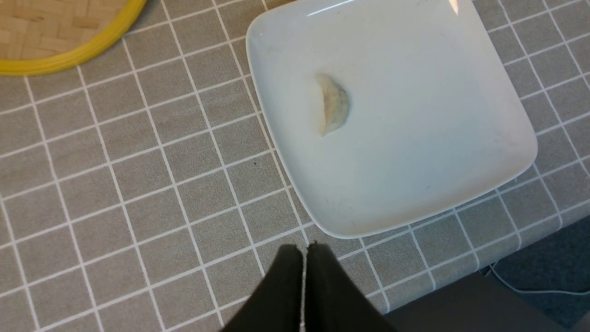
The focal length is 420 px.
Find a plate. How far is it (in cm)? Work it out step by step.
Location: (433, 142)
Opposite edges: (274, 144), (496, 54)
Span in the image = √((496 - 274)² + (144 - 54)²) = 240 px
Actual span ≈ 23.7 cm
Distance from the camera = focal length × actual span / span in the image = 420 × 23.7 / 240 = 41.5 cm
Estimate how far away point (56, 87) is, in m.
0.391
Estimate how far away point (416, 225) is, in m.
0.392
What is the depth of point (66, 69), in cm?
39.4
